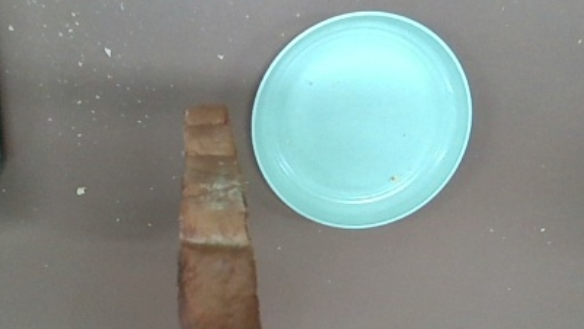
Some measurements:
What's the blue plate near (361, 104)'s width?
Options: 13 centimetres | 20 centimetres | 30 centimetres
20 centimetres
